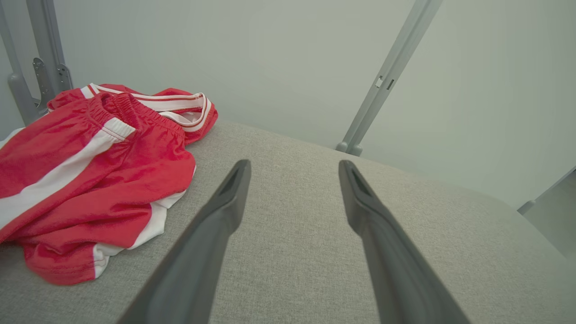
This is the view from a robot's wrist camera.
depth of pixel (519,272) - 14.0 inches
3D dist pixel (128,247) to pixel (117,29) - 26.3 inches
pixel (306,180) camera depth - 13.7 inches
camera depth of pixel (117,29) - 22.7 inches
pixel (316,286) behind pixel (128,247) (depth) - 1.6 inches
pixel (398,119) distance to camera - 28.8 inches
